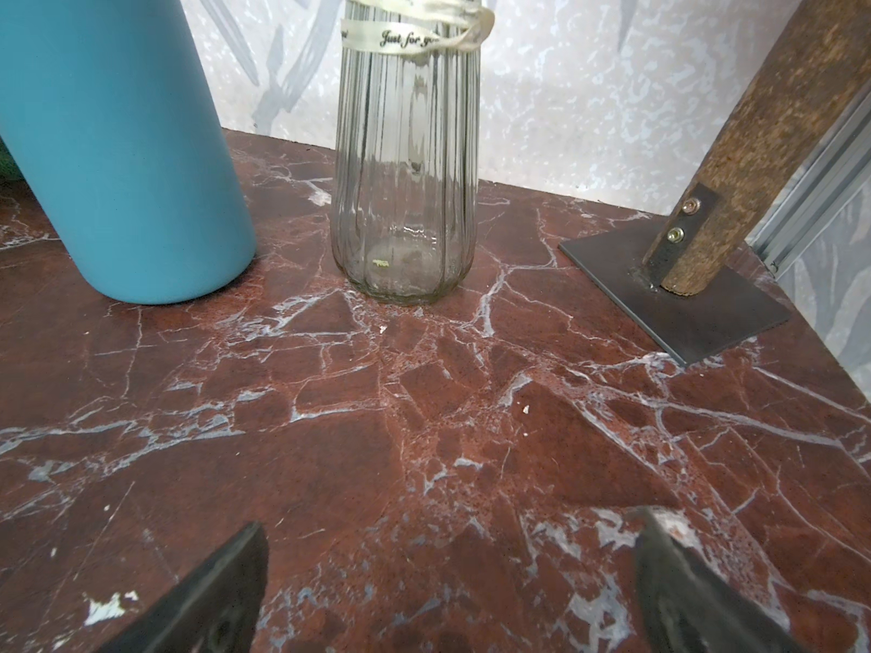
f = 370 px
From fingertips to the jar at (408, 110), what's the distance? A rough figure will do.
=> around 17 centimeters
